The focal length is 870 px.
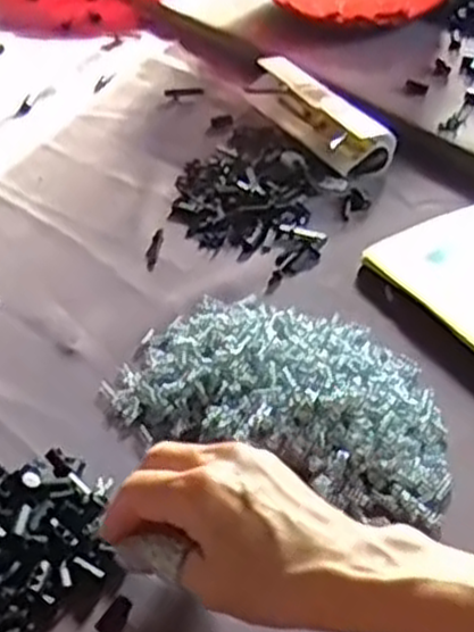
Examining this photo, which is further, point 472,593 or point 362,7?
point 362,7

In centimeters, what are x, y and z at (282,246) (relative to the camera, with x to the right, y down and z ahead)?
(3.3, -4.9, 62.2)

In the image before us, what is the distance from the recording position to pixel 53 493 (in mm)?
439

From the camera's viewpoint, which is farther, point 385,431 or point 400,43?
point 400,43

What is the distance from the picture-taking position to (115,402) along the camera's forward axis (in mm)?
507

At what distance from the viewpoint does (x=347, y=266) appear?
1.976ft

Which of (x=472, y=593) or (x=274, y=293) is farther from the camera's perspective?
(x=274, y=293)

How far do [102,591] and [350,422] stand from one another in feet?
0.51

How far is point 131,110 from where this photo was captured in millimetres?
793

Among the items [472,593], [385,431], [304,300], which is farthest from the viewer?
[304,300]

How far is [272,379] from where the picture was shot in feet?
1.59

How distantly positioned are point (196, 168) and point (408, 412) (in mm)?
306

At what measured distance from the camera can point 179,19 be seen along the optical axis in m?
0.92

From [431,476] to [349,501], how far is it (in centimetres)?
4.7

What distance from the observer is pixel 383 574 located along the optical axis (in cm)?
33.0

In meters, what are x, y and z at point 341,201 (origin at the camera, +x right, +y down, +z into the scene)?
(0.079, -0.085, 0.661)

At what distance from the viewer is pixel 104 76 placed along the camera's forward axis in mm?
852

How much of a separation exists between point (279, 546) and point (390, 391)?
168 millimetres

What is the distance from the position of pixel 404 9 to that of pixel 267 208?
0.31m

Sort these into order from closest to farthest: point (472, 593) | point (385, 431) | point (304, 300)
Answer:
1. point (472, 593)
2. point (385, 431)
3. point (304, 300)

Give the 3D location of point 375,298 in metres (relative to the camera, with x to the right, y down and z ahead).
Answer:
(0.092, -0.011, 0.574)

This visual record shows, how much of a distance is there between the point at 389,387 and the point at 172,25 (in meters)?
0.57

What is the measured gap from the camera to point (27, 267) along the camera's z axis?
61.6 centimetres
